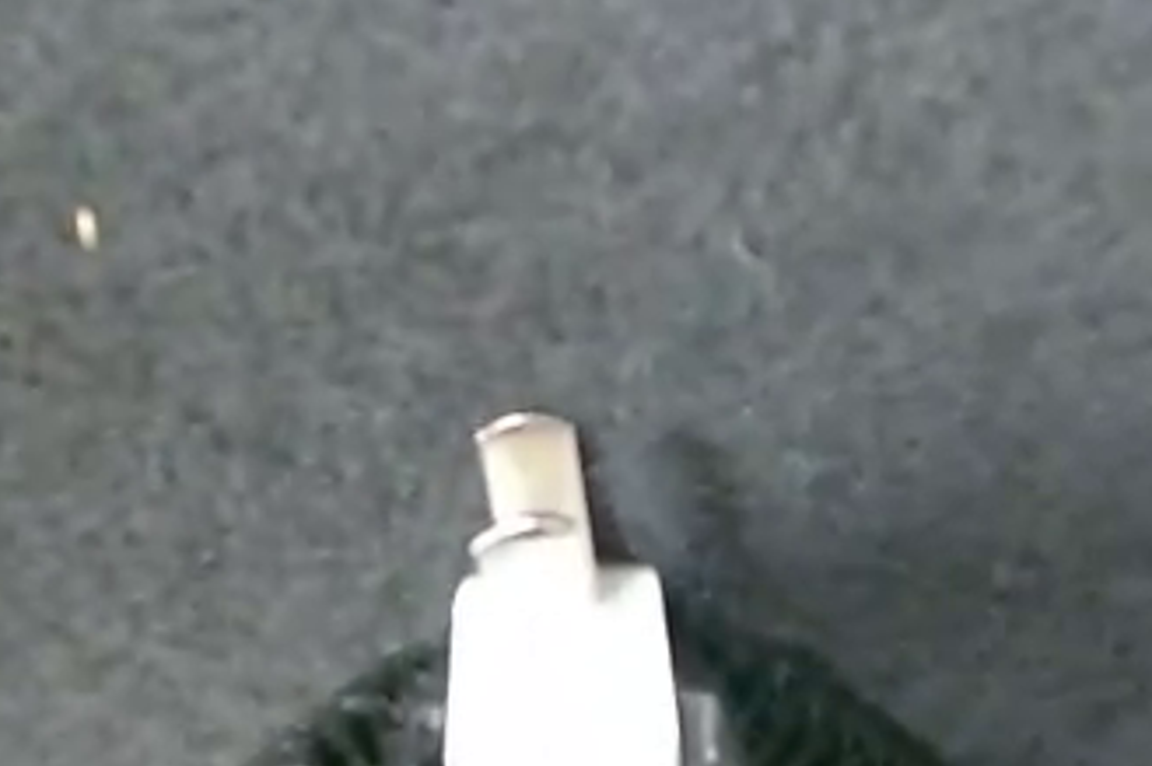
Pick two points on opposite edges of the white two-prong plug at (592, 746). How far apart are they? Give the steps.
Physical size ≈ 1.8 cm
Opposite edges: (442, 739), (680, 751)
Size in pixels = √((680 − 442)² + (751 − 739)²) = 238 px
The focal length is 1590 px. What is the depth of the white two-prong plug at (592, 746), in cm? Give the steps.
Depth = focal length × physical size ÷ size in pixels = 1590 × 1.8 ÷ 238 = 12.0 cm
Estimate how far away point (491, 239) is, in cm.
12.3
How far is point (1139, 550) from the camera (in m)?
0.137
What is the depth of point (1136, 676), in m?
0.144
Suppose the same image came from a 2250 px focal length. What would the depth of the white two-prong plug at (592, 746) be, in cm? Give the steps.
Depth = focal length × physical size ÷ size in pixels = 2250 × 1.8 ÷ 238 = 17.0 cm
